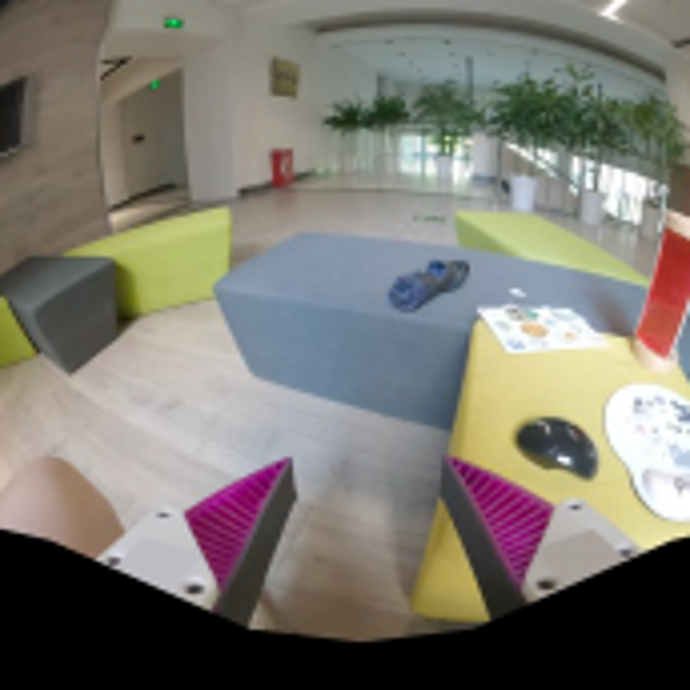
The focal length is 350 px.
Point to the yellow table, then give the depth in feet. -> (x=555, y=391), 1.3 feet
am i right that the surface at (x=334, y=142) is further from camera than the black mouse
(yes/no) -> yes
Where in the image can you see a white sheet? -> (x=535, y=330)
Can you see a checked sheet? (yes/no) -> no
